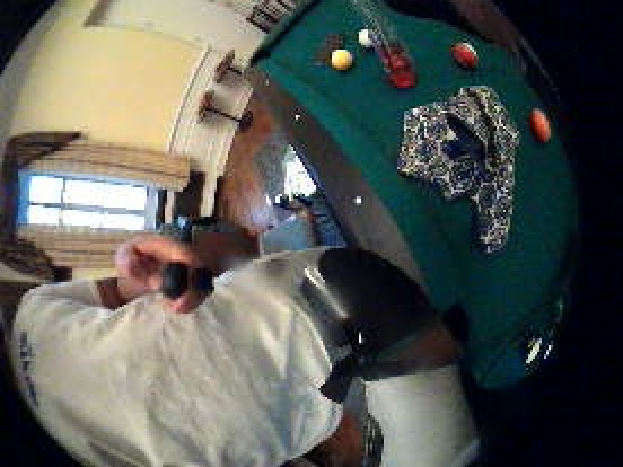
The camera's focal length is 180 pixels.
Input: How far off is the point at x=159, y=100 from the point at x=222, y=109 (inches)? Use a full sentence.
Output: The distance of the point at x=222, y=109 from the point at x=159, y=100 is about 31.9 inches.
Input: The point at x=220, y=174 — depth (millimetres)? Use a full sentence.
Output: The z-distance from the camera to the point at x=220, y=174 is 2075 millimetres.
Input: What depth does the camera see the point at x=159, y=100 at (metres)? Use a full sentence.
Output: Relative to the camera, the point at x=159, y=100 sits at a depth of 1.146 metres.
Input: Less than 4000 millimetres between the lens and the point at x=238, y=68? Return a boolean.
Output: True
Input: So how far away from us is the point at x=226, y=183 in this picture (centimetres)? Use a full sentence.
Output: Relative to the camera, the point at x=226, y=183 sits at a depth of 196.5 centimetres.
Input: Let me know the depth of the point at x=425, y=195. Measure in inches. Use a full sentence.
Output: The distance from the camera to the point at x=425, y=195 is 10.2 inches.
